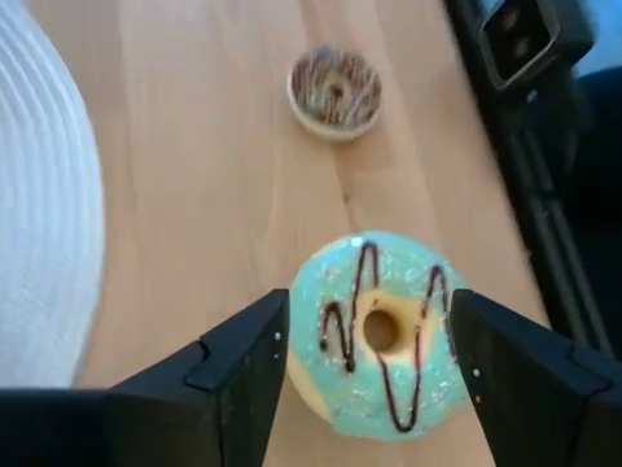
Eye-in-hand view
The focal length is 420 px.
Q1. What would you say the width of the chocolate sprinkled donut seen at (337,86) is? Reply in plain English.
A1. The real-world width of the chocolate sprinkled donut seen at (337,86) is close to 1.7 inches.

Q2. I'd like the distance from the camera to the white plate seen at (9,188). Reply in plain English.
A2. From the viewpoint of this photo, the white plate seen at (9,188) is 6.5 inches away.

